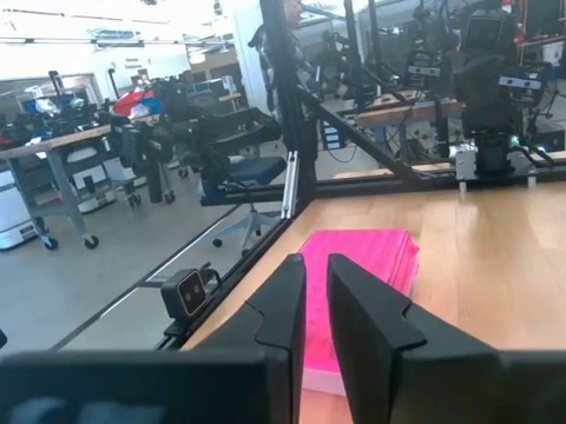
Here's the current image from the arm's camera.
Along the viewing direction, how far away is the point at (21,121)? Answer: about 3.232 meters
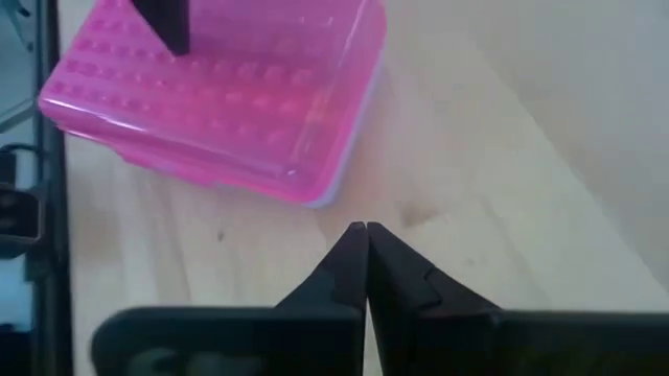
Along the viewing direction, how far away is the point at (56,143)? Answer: about 0.296 meters
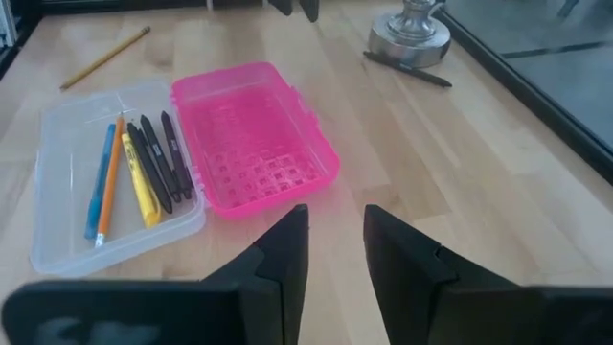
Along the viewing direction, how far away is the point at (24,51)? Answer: about 0.486 meters
